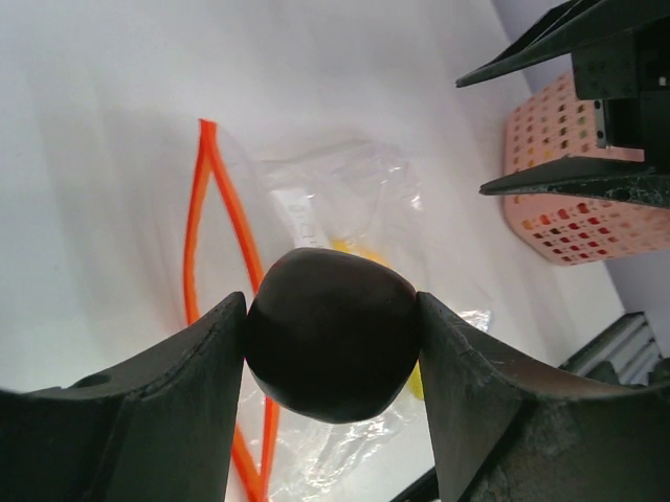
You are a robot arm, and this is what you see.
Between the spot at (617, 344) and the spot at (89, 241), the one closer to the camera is the spot at (89, 241).
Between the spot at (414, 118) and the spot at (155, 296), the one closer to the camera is the spot at (155, 296).
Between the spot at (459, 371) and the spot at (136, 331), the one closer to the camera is the spot at (459, 371).
